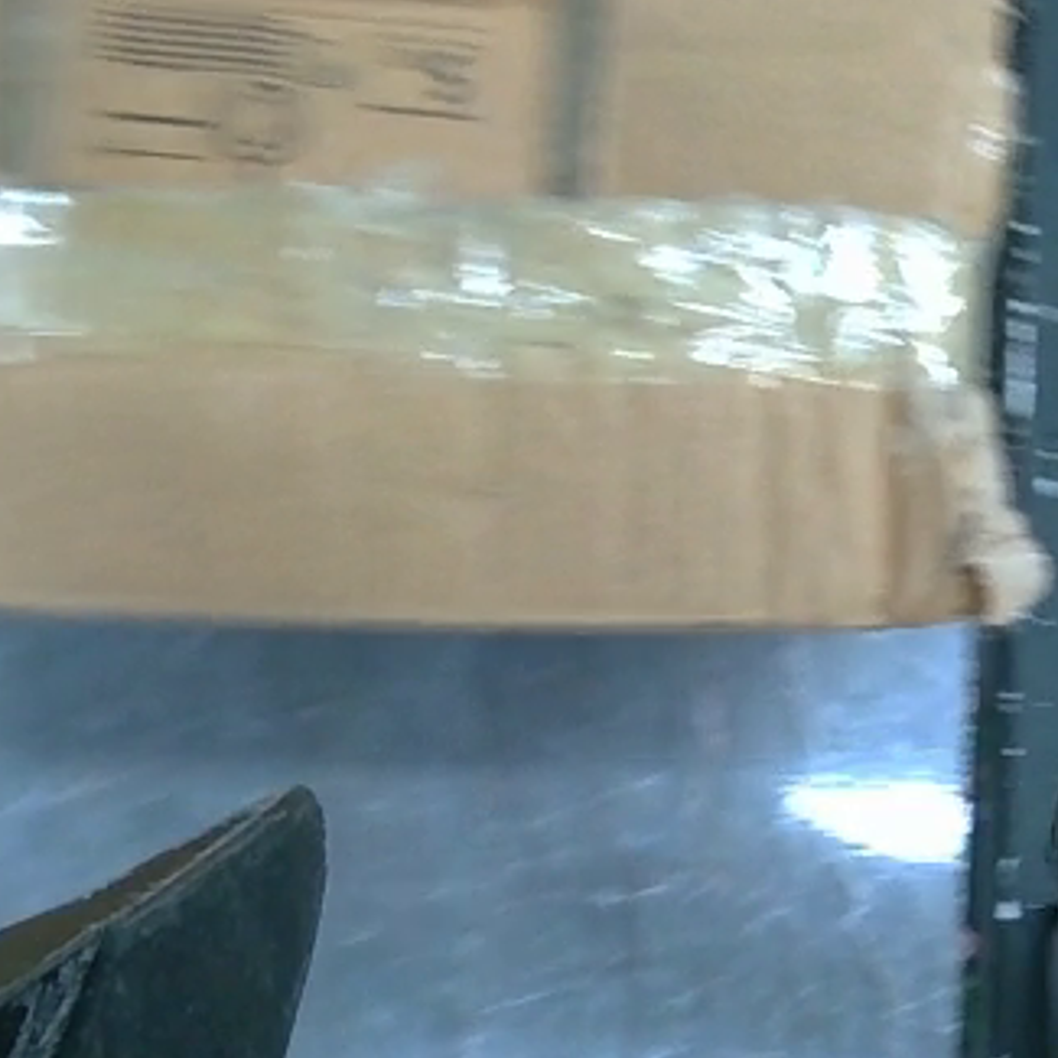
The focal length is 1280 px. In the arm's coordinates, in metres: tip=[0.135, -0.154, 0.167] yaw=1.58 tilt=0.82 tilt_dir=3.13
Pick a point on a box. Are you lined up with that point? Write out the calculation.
Box: pixel (242, 53)
Spot straight below the gripper: (673, 696)
Gap right in the picture ≈ -0.067 m
Gap up in the picture ≈ 0.109 m
Picture right, in the arm's axes = (cos(yaw), sin(yaw)) = (cos(1.58), sin(1.58)) = (-0.009, 1.000)
Picture up, in the arm's axes = (-sin(yaw), cos(yaw)) = (-1.000, -0.009)
Move = gap right · picture right + gap up · picture up = -0.067 · (-0.009, 1.000) + 0.109 · (-1.000, -0.009) = (-0.108, -0.068) m
New position = tip + move = (0.135, -0.154) + (-0.108, -0.068) = (0.027, -0.222) m
Distance to move = √((-0.108)² + (-0.068)²) = 0.128 m
Lined up (within 0.02 m)? 0.128 ≥ 0.02, so no
